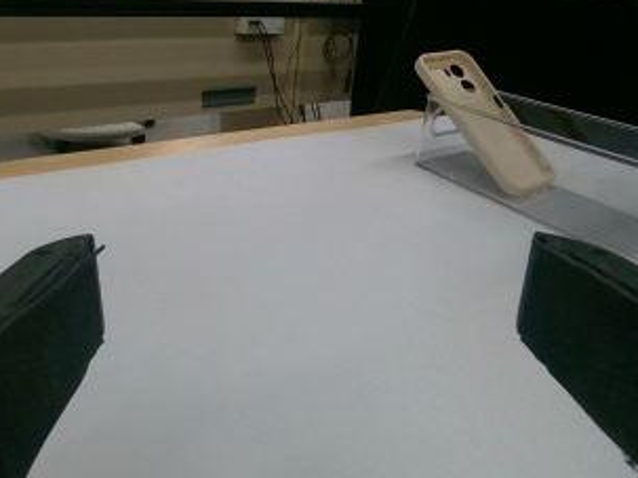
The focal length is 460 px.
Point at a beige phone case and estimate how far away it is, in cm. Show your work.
Position in the image: (453, 76)
Endpoints: (436, 53), (534, 187)
Size in pixels = √((534 - 436)² + (187 - 53)²) = 166 px
Actual size ≈ 16.8 cm
Depth = focal length × actual size / size in pixels = 460 × 16.8 / 166 = 46.6 cm
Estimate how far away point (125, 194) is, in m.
0.381
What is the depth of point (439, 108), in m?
0.451
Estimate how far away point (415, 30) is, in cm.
142.2
